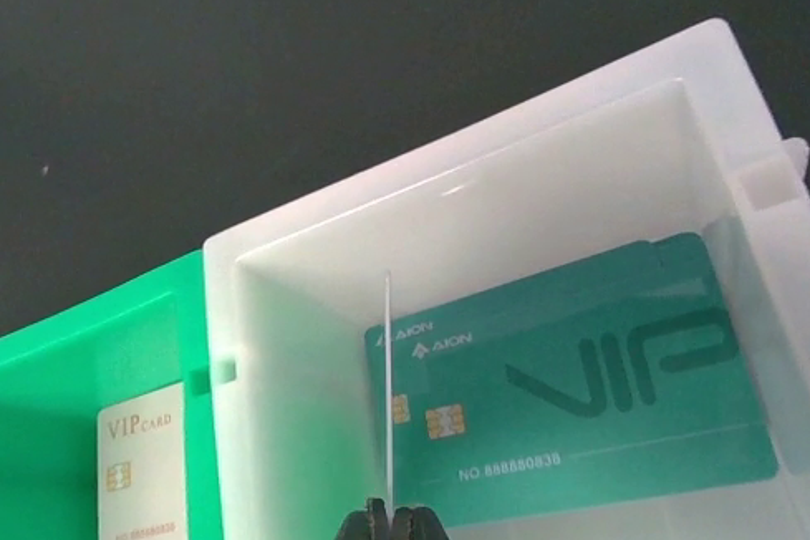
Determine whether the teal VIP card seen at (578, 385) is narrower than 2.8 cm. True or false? false
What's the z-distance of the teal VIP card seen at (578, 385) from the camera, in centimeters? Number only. 16.2
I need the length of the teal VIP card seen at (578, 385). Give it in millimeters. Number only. 88
